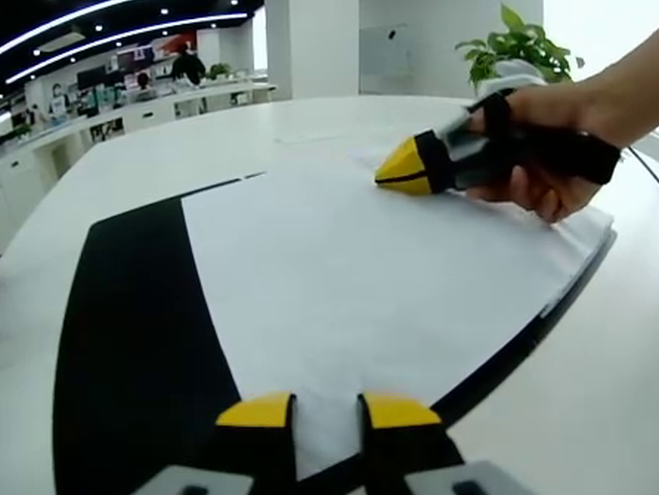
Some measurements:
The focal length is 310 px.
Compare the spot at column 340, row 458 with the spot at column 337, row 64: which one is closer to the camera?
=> The spot at column 340, row 458.
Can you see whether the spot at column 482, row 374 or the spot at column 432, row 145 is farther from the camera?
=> The spot at column 432, row 145.
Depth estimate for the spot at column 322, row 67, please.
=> 2605mm.
